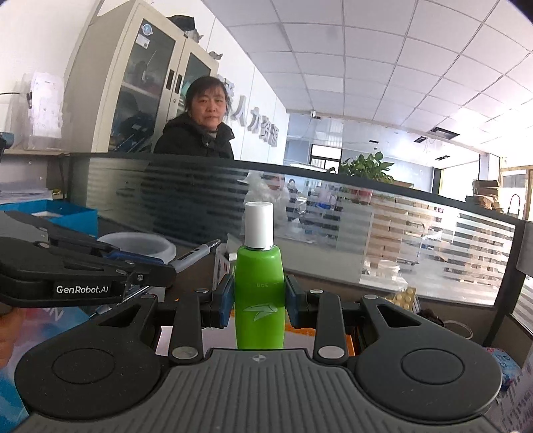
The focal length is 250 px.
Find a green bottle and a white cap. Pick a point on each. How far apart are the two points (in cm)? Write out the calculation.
Green bottle: pixel (260, 281), depth ≈ 12.4 cm
White cap: pixel (258, 212), depth ≈ 13.0 cm
Offset in the image plane ≈ 3.5 cm
Depth offset = 13.0 − 12.4 = 0.6 cm
Straight-line distance = √(offset in the image plane² + depth offset²) = √(3.5² + 0.6²) = 3.6 cm
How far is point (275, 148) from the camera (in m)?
4.371
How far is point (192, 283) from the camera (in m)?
0.608
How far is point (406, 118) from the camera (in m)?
3.551
